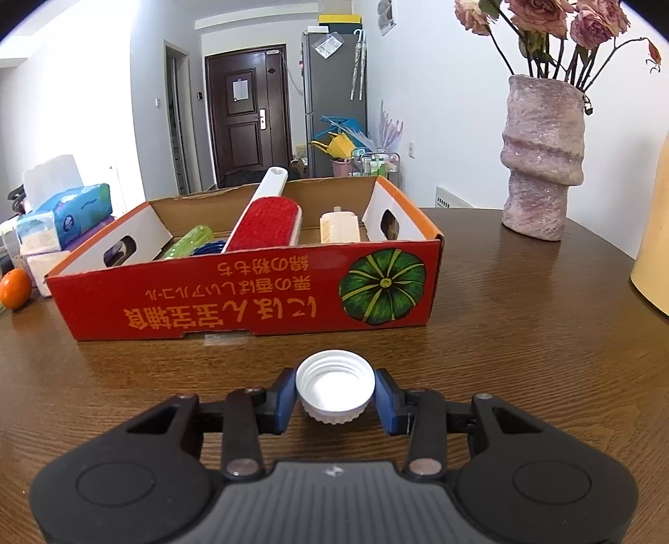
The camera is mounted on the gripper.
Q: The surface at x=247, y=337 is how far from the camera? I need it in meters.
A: Roughly 0.224 m.
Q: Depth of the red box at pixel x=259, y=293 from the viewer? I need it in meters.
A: It's about 0.202 m away.
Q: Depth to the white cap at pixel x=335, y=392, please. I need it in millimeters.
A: It's roughly 132 mm from the lens.
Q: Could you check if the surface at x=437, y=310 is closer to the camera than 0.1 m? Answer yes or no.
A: No
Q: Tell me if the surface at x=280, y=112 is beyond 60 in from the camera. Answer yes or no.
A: Yes
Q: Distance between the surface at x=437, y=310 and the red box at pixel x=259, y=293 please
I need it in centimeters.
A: roughly 14.1 cm
